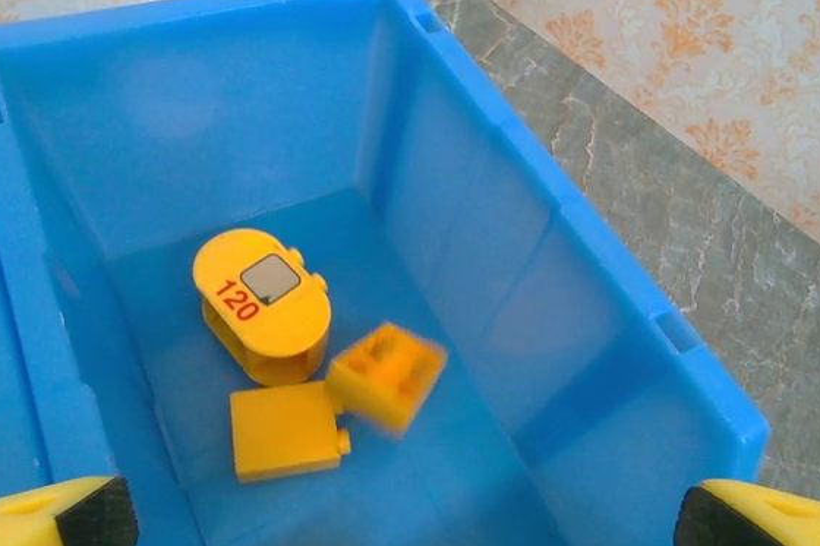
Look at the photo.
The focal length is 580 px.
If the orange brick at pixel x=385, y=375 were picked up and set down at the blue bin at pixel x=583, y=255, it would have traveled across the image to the right.
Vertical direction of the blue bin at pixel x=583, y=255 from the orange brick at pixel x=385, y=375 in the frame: up
